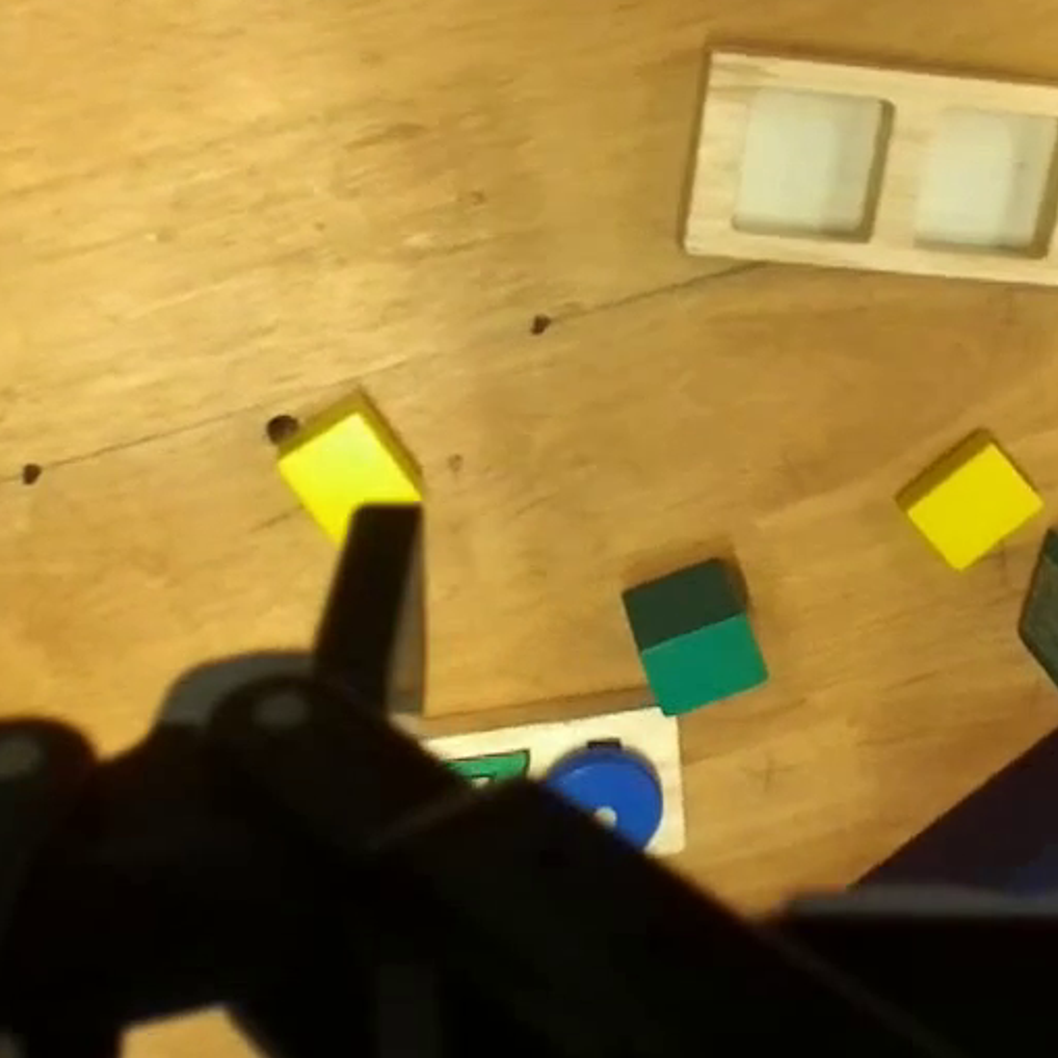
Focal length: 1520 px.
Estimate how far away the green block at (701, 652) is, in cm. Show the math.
Actual size ≈ 3.8 cm
Edges: (673, 574), (718, 700)
Size in pixels = sqrt((718 - 673)^2 + (700 - 574)^2) = 134 px
Depth = focal length * actual size / size in pixels = 1520 * 3.8 / 134 = 43.1 cm
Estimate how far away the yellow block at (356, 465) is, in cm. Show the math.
Actual size ≈ 3.0 cm
Edges: (302, 501), (396, 439)
Size in pixels = sqrt((396 - 302)^2 + (501 - 439)^2) = 113 px
Depth = focal length * actual size / size in pixels = 1520 * 3.0 / 113 = 40.4 cm
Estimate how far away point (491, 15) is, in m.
0.389
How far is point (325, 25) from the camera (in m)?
0.386
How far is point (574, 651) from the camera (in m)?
0.456
